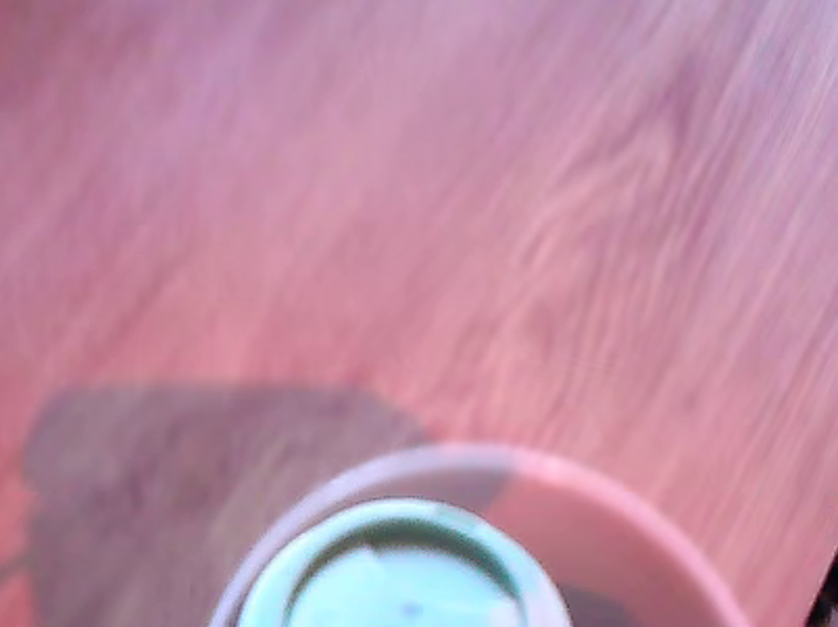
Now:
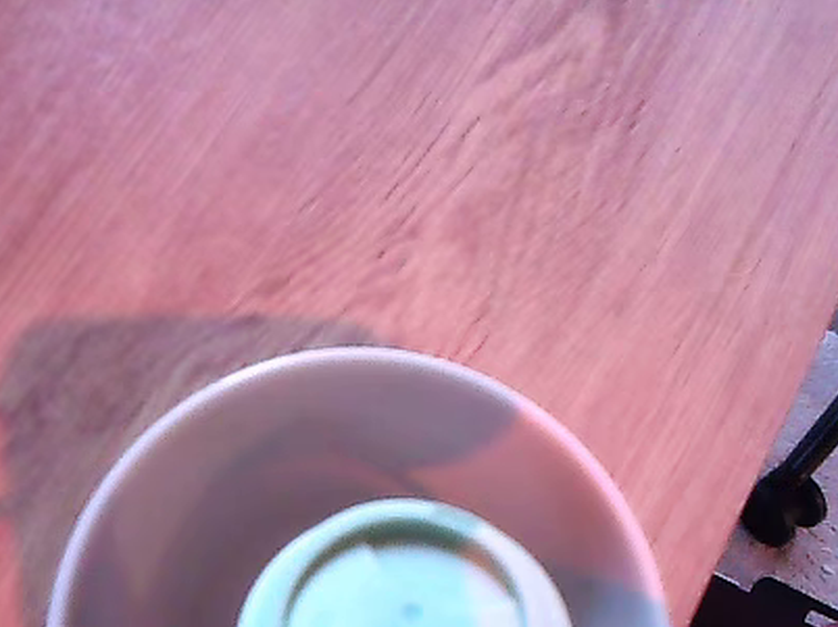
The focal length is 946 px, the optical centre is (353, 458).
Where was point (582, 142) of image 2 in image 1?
[652, 247]
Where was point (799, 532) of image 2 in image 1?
[834, 611]
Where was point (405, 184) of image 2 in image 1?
[484, 283]
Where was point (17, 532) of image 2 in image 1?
[115, 608]
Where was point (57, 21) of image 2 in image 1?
[161, 129]
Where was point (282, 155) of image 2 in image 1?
[368, 255]
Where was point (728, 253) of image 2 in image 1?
[794, 354]
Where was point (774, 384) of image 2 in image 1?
out of view
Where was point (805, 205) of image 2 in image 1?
out of view
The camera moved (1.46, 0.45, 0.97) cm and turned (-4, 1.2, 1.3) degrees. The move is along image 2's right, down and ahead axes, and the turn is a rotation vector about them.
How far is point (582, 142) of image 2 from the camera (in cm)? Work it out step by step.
In image 1: (652, 247)
Lens distortion: small
With the camera's turn undone = (652, 247) rotated by (4, -1.2, -1.3) degrees = (630, 171)
Disparity in x = 630 − 582 = 48 px
Pixels from centre = 630 − 353 = 277 px
Depth = (focal length × move right − pixels from centre × move ahead) / disparity = (946 × 1.46 − 277 × 0.97) / 48 = (1381.16 − 268.69) / 48 = 1112.47 / 48 = 23.2 cm
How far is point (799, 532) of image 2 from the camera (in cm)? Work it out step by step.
In image 1: (834, 611)
Lens distortion: small
With the camera's turn undone = (834, 611) rotated by (4, -1.2, -1.3) degrees = (808, 532)
Disparity in x = 808 − 799 = 9 px, too small to triangulate
Depth by eye ≈ 104.6 cm
